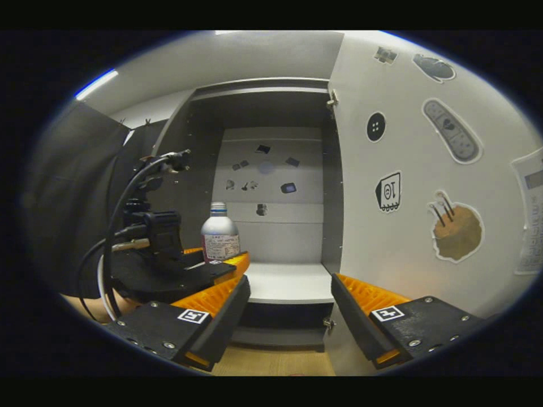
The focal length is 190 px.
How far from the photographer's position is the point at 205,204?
62.0 cm

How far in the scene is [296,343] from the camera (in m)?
0.356

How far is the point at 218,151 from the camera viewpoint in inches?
27.21

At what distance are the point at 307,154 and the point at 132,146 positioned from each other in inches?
44.63

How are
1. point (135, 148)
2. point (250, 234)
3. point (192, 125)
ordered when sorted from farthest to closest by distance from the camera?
point (135, 148) → point (250, 234) → point (192, 125)

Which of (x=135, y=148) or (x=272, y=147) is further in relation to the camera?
(x=135, y=148)

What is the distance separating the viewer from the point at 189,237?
498mm

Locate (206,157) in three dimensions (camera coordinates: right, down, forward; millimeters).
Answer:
(-221, -181, 590)

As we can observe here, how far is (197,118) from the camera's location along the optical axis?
477 millimetres

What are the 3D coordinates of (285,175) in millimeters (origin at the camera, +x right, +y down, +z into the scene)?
(51, -118, 677)

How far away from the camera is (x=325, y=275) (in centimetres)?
43.1

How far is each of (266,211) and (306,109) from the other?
42.5 cm

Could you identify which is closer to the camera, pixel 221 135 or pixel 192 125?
pixel 192 125

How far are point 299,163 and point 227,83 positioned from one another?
41.7cm

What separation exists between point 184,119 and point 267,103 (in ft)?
0.842

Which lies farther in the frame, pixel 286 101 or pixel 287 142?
pixel 287 142

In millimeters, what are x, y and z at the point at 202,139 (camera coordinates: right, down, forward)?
(-222, -235, 539)

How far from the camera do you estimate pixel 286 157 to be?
688mm

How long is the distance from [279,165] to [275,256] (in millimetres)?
375

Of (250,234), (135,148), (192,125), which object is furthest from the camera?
(135,148)

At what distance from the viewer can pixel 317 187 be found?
66.2cm

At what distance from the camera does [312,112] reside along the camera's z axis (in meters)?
0.560

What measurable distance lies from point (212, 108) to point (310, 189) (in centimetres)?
46.9
